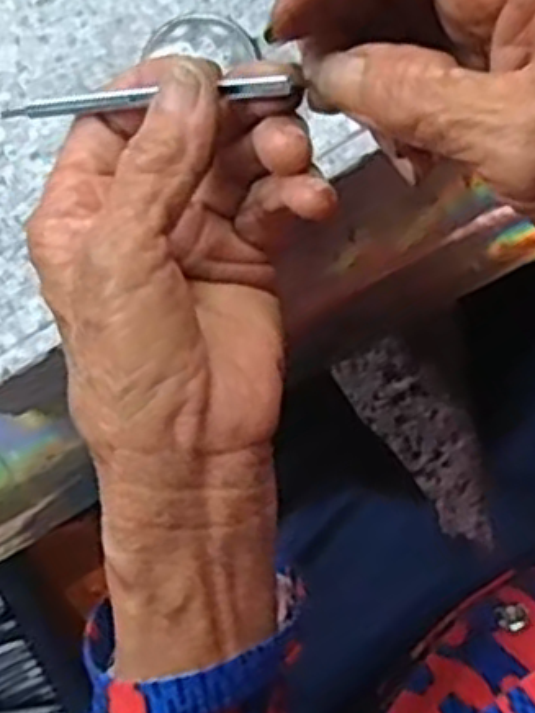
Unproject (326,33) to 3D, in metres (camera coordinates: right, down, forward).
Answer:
(0.014, -0.079, 0.237)

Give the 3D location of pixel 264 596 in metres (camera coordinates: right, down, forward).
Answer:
(-0.001, 0.065, 0.271)

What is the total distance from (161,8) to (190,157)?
4.43 inches

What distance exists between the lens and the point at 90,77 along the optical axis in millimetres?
333

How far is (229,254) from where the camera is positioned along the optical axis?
0.905 feet

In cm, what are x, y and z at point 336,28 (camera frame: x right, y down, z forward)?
(1.7, -8.0, 23.7)

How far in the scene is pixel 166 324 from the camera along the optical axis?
240 mm

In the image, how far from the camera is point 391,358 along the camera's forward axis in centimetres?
94.3

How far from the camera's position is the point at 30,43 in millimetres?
334

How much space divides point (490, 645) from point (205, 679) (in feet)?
0.481

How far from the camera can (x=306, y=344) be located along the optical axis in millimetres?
531

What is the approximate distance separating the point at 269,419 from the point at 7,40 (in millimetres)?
170

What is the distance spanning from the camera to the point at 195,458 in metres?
0.248

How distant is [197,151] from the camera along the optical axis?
0.813 feet

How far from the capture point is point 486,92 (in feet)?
0.707
